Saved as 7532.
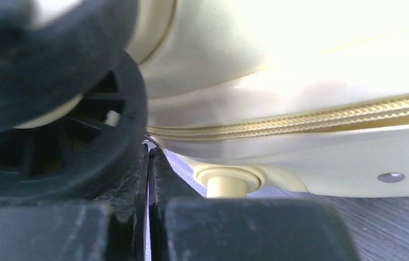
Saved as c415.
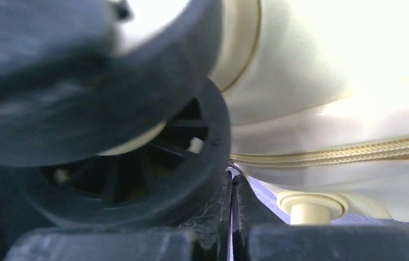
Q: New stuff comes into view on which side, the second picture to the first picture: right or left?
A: Right.
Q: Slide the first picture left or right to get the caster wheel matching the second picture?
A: Right.
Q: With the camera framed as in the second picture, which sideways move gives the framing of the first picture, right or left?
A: Right.
